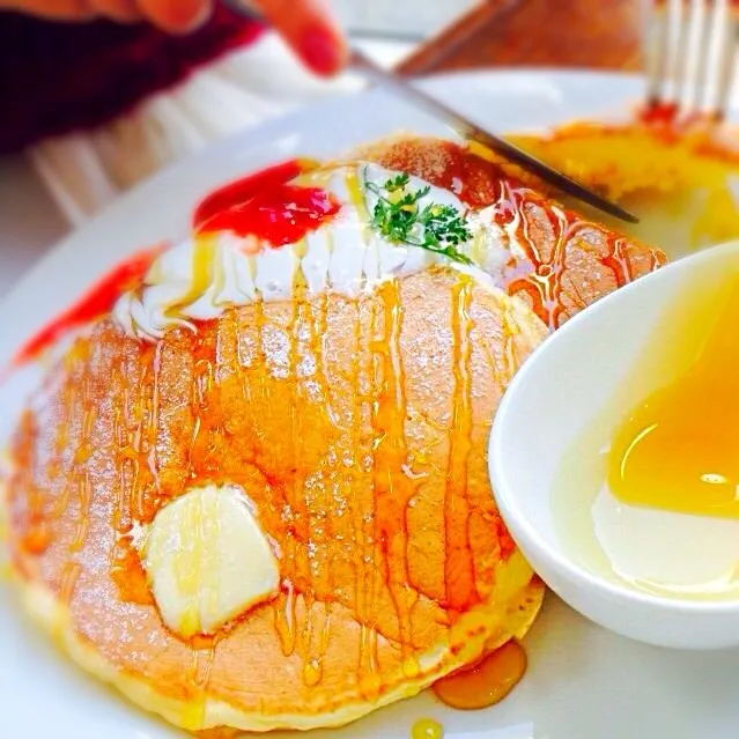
how far away is the golden brown pancake near <526, 227> from the camera in this shot
Answer: approx. 370 millimetres
Estimate the actual length of the whipped cream.
Answer: approx. 91 millimetres
Do you know how wide the melting butter pat is?
Answer: approx. 31 millimetres
Tell me the distance from the viewpoint to the melting butter pat.
Answer: approx. 358 millimetres
How long is the green parsley garnish near <418, 219>, measured along its longest visible side?
Answer: approx. 30 millimetres
